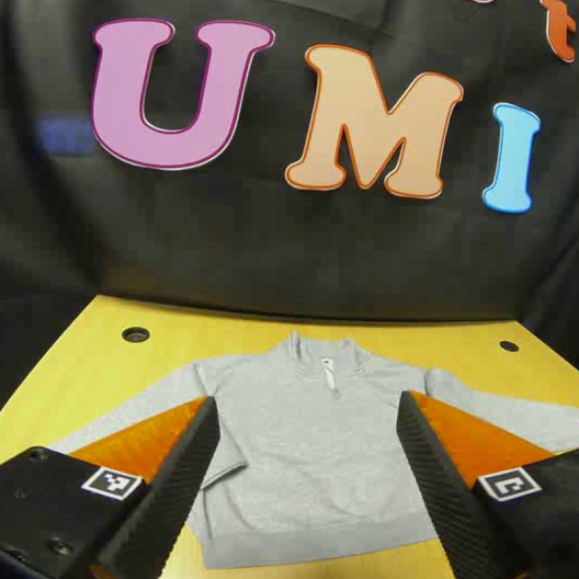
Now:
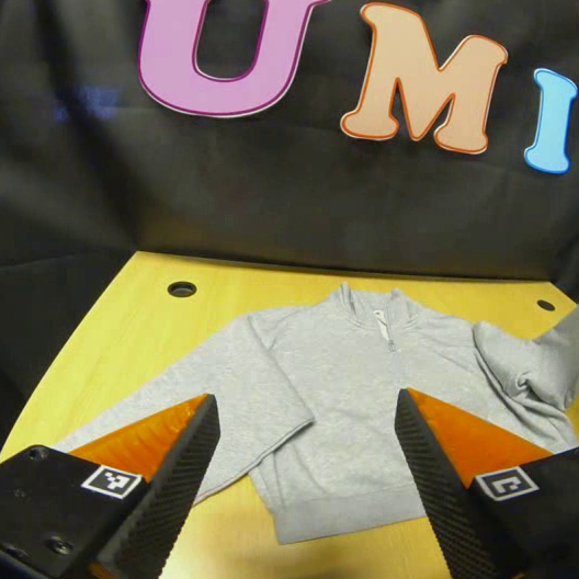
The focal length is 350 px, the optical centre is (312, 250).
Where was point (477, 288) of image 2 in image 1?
[436, 331]
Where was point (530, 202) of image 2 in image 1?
[489, 243]
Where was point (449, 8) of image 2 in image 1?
[401, 44]
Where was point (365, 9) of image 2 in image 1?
[310, 52]
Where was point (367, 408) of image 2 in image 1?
[302, 454]
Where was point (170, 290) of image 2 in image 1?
[124, 334]
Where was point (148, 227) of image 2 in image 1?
[106, 272]
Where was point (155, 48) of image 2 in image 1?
[105, 98]
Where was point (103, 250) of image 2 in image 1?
[64, 292]
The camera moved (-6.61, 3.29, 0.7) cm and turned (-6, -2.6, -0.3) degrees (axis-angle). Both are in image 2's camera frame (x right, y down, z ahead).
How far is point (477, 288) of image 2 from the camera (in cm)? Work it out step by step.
In image 1: (436, 331)
Lens distortion: too large to triangulate
Estimated depth ≈ 74.6 cm
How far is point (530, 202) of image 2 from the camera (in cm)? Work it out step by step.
In image 1: (489, 243)
Lens distortion: too large to triangulate
Estimated depth ≈ 69.1 cm
